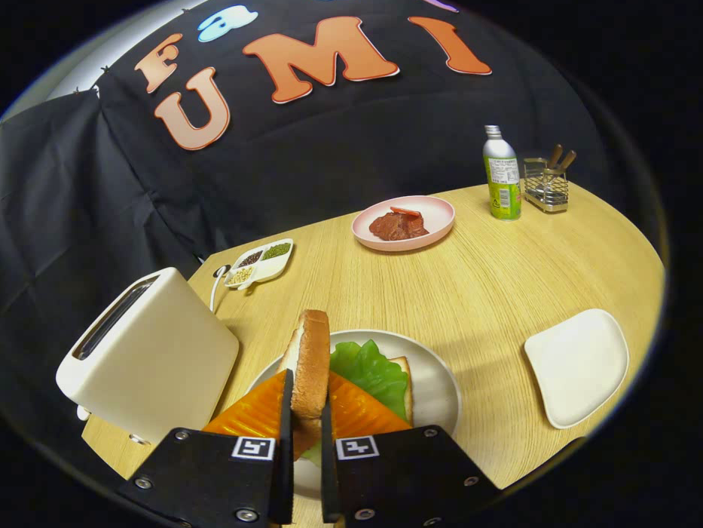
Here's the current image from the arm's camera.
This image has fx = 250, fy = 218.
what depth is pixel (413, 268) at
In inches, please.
Estimated at 14.6 inches.

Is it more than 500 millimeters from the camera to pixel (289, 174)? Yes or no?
Yes

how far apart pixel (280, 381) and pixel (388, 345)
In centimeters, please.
I get 14.3 centimeters.

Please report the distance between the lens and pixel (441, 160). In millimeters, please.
Around 614 millimeters.

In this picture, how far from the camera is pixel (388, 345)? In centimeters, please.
23.4 centimeters from the camera.

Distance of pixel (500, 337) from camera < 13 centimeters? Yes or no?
No

